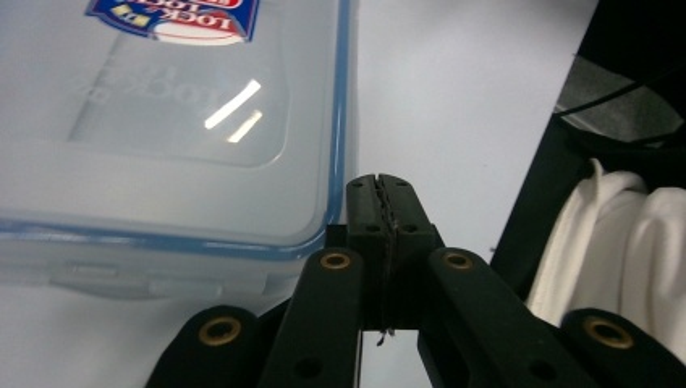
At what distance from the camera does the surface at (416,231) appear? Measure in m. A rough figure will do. 0.08 m.
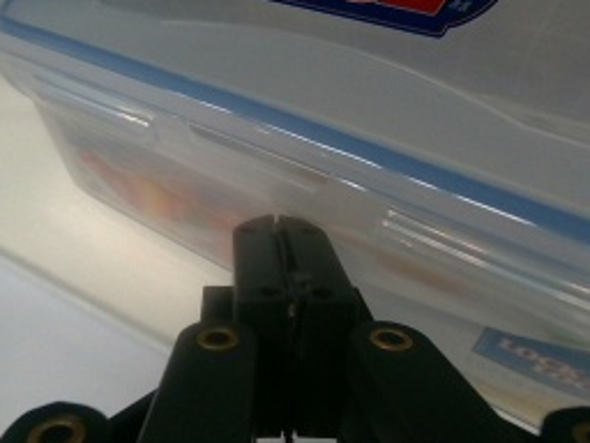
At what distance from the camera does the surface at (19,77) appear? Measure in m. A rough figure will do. 0.12 m.
